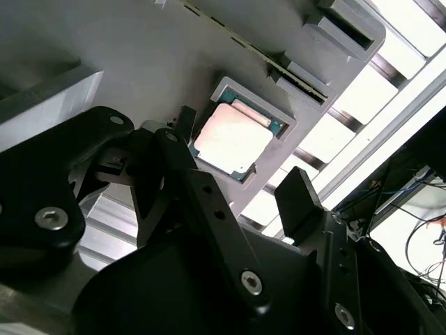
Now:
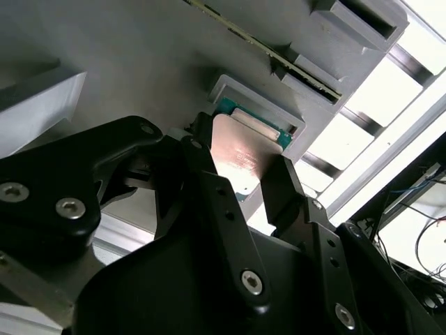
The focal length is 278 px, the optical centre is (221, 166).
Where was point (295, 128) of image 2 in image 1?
[287, 125]
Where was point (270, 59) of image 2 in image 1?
[267, 65]
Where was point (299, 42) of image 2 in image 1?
[292, 50]
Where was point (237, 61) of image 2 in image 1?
[237, 65]
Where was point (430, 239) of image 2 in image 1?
[420, 240]
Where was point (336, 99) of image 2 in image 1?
[323, 100]
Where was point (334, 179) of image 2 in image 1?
[319, 172]
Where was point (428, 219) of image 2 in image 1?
[418, 220]
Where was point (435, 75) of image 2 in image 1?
[408, 79]
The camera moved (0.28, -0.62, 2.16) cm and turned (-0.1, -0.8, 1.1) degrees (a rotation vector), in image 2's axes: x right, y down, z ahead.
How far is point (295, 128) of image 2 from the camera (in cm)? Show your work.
Match in image 1: (287, 125)
Lens distortion: small
With the camera's turn undone = (287, 125) rotated by (0.1, 0.8, -1.1) degrees = (290, 123)
Disparity in x = 290 - 295 = -5 px, too small to triangulate
Depth ≈ 16.2 cm
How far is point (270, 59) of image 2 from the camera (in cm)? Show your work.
Match in image 1: (267, 65)
Lens distortion: small
With the camera's turn undone = (267, 65) rotated by (0.1, 0.8, -1.1) degrees = (269, 63)
Disparity in y = 63 - 59 = 4 px, too small to triangulate
Depth ≈ 15.3 cm
